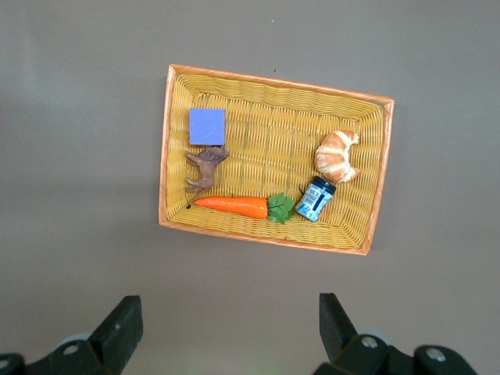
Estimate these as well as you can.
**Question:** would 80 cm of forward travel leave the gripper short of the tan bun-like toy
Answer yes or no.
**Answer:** no

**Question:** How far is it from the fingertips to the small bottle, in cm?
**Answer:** 42.1

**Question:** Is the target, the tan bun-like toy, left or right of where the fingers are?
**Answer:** right

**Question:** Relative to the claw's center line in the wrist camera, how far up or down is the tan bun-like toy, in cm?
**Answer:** up: 6.0

